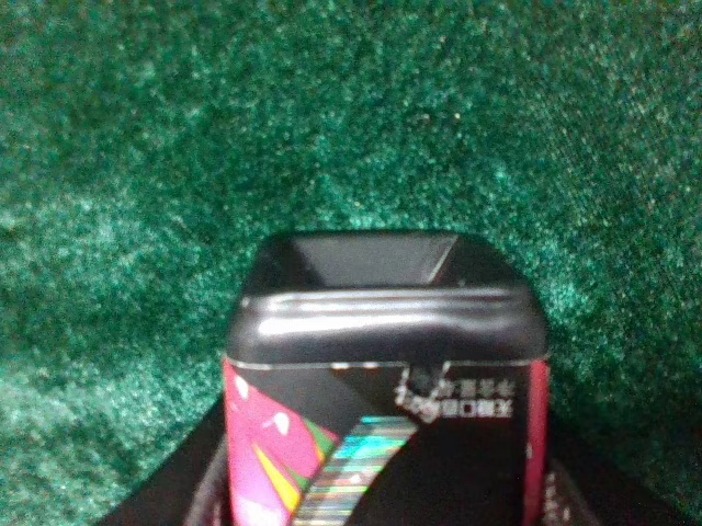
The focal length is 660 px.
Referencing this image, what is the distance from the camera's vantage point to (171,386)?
124mm

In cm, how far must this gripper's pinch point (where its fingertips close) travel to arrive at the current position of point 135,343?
4.7

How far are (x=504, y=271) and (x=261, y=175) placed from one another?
1.93 inches

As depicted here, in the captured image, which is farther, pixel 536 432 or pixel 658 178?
pixel 658 178

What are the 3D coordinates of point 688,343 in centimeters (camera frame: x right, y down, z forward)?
(6.3, 1.4, 12.3)

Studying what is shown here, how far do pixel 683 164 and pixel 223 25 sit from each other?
0.082m

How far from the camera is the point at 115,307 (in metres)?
0.120

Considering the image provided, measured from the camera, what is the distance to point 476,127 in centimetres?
11.3

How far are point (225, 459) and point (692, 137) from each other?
0.093 meters

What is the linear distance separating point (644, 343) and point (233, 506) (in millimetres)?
80

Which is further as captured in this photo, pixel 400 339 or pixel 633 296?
pixel 633 296

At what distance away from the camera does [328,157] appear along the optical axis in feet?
0.374

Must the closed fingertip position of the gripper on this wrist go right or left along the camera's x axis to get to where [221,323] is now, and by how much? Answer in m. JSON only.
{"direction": "left", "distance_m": 0.028}

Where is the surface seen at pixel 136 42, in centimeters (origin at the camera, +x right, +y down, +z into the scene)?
(-3.5, -3.7, 10.9)

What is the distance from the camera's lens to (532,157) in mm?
114

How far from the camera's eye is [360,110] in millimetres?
112

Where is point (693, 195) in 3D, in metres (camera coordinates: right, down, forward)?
(0.060, -0.013, 0.117)

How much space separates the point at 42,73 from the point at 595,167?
94 millimetres

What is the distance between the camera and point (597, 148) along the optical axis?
0.375 feet

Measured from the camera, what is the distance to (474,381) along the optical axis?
78mm

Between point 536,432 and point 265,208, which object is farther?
point 265,208

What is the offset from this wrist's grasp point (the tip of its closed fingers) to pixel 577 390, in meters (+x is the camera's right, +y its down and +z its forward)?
(0.038, -0.007, 0.006)

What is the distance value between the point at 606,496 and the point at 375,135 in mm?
66

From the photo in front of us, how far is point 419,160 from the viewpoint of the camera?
11.4cm
